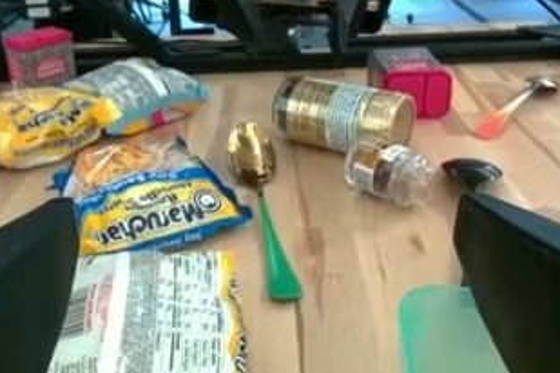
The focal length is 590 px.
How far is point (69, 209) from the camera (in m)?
0.104
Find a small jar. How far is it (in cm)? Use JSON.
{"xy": [386, 169], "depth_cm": 42.2}
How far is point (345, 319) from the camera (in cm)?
33.0
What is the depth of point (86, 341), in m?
0.267
